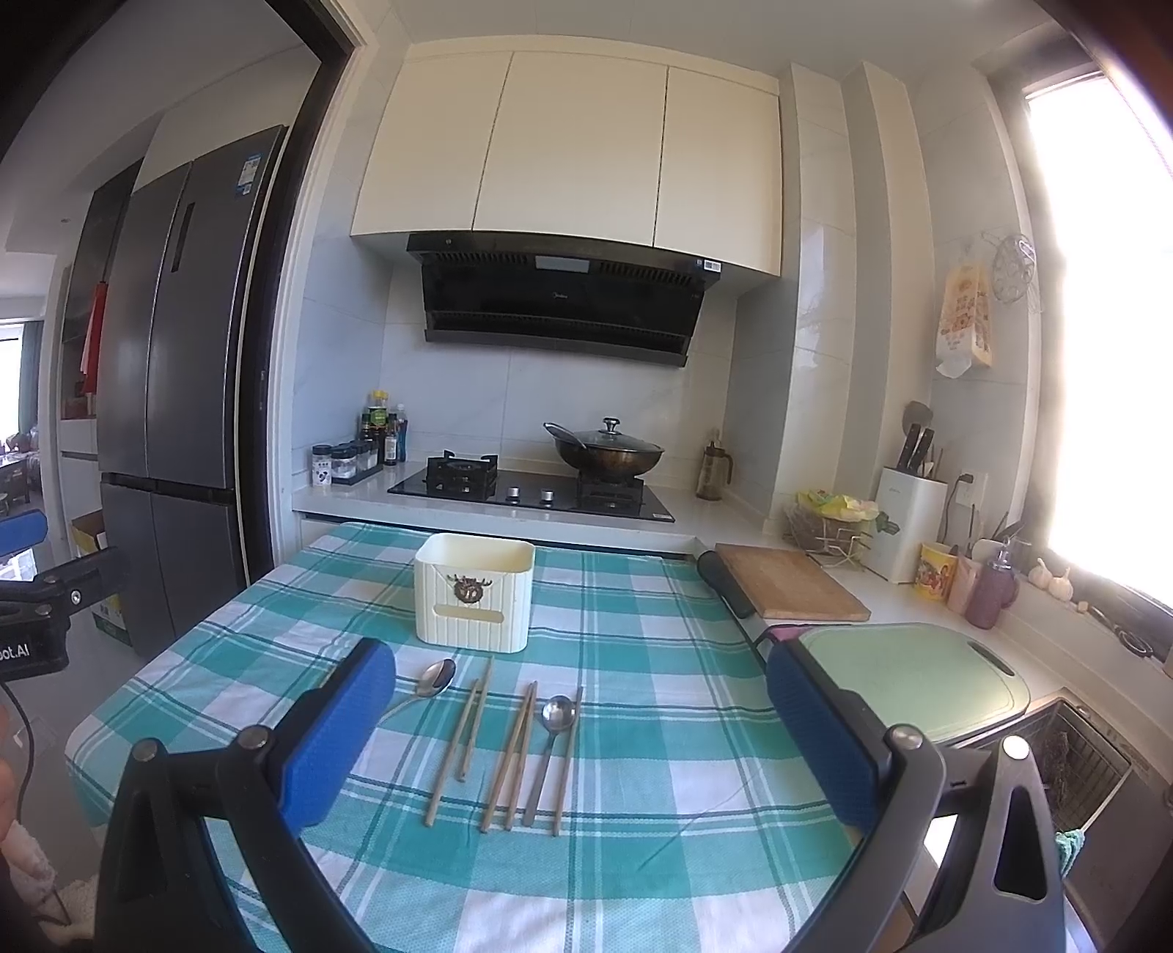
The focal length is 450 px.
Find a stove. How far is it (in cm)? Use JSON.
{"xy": [449, 478], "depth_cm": 124.8}
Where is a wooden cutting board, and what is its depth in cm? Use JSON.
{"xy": [784, 583], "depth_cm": 74.3}
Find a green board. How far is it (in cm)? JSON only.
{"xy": [918, 673], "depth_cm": 45.9}
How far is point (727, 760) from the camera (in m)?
0.421
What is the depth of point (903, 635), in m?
0.564
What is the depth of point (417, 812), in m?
0.315
